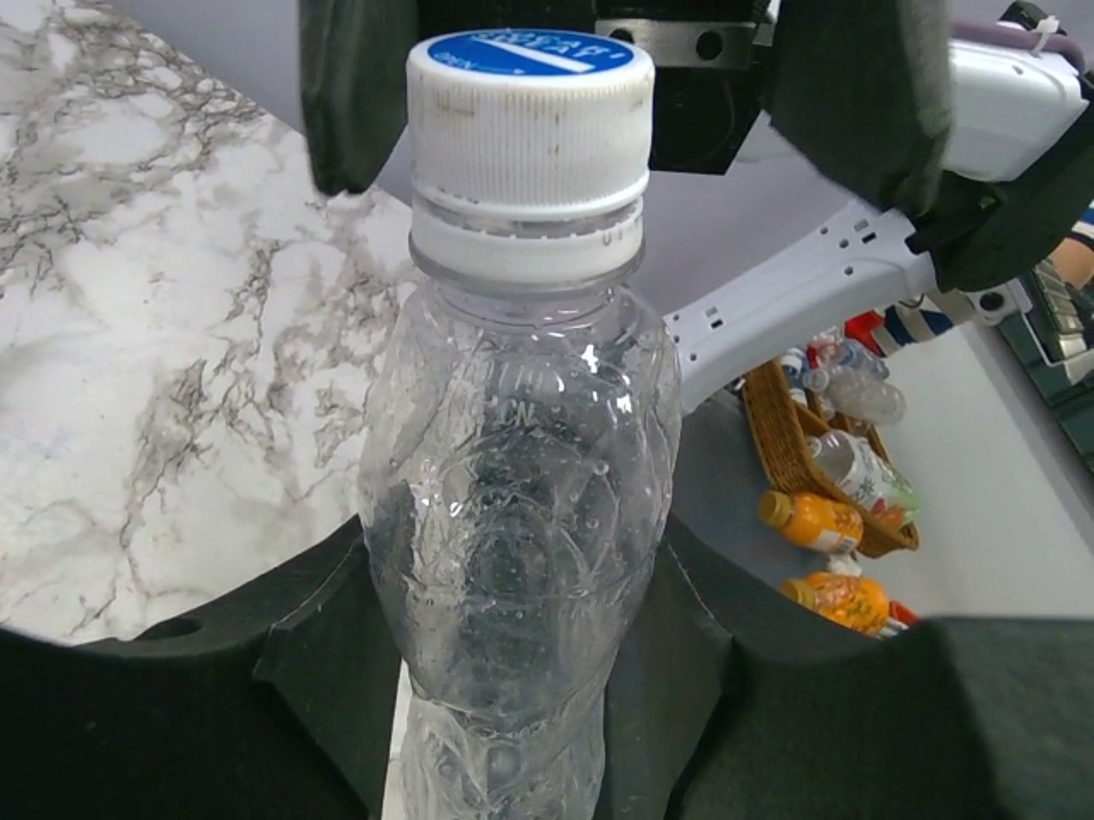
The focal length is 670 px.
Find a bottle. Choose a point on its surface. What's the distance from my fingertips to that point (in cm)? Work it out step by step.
Where the fingertips would meet: pixel (522, 503), depth ≈ 14.9 cm
Bottle: pixel (823, 525), depth ≈ 77.9 cm
Ahead = object depth − fingertip depth = 77.9 − 14.9 = 63.0 cm
Right of the fingertips ≈ 32.2 cm
Down from the fingertips ≈ 10.6 cm
Straight-line distance = √(ahead² + right² + down²) = √(63.0² + 32.2² + 10.6²) = 71.5 cm
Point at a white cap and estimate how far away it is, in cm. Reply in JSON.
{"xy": [530, 118], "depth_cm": 7.0}
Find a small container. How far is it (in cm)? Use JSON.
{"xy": [852, 602], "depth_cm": 72.0}
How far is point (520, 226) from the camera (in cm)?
7.7
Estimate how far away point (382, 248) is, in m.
0.616
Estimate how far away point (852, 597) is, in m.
0.722
